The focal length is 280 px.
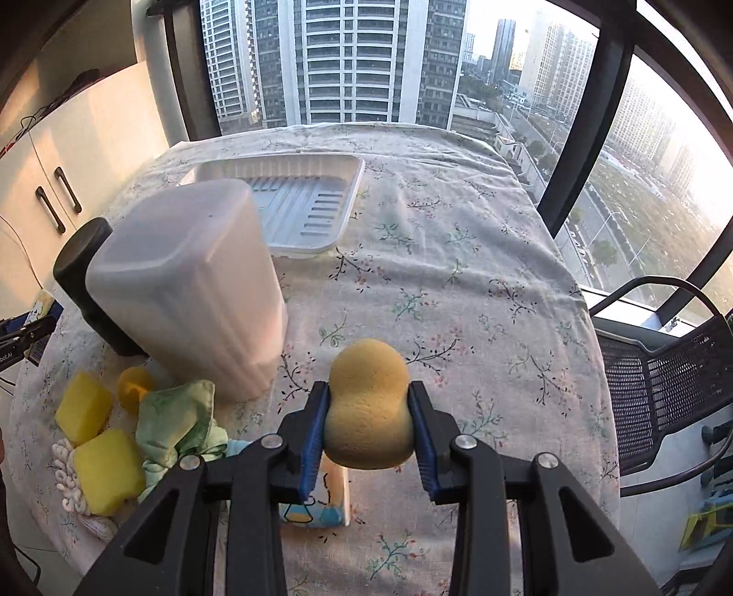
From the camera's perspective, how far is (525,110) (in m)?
0.59

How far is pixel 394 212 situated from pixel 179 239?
243mm

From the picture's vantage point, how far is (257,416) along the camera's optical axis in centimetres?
18.3

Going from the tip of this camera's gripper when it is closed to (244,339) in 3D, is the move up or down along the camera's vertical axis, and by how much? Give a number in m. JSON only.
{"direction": "up", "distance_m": 0.025}

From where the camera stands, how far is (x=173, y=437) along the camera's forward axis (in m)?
0.13

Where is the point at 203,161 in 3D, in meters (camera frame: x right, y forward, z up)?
(-0.310, 0.404, 0.296)

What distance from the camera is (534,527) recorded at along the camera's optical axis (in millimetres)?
48

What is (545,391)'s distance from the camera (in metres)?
0.20

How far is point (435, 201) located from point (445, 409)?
0.26 meters

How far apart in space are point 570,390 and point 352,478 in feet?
0.65

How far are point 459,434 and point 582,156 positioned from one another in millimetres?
866

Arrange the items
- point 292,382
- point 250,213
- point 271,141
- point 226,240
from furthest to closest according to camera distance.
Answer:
1. point 271,141
2. point 292,382
3. point 250,213
4. point 226,240

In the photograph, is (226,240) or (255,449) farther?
(226,240)

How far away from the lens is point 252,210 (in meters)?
0.14

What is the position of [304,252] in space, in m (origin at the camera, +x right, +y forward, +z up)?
(-0.052, 0.227, 0.055)

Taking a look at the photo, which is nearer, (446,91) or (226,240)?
(226,240)

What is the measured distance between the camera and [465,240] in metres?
0.29

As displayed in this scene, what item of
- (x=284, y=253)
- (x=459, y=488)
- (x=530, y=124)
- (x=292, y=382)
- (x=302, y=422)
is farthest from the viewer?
(x=530, y=124)

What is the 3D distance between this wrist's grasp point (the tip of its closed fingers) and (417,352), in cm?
9.4

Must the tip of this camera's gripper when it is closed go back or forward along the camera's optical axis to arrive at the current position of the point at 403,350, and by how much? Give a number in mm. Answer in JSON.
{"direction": "forward", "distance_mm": 86}

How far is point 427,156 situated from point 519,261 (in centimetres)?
24.6

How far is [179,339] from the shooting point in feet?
0.40

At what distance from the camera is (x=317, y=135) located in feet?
1.45

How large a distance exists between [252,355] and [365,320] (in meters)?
0.10

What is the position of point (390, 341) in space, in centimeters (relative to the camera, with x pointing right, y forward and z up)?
(1.8, 21.9, -1.8)

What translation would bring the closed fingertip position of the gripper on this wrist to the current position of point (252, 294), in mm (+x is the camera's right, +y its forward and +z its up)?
(-68, 25, 50)

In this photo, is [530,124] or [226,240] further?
[530,124]
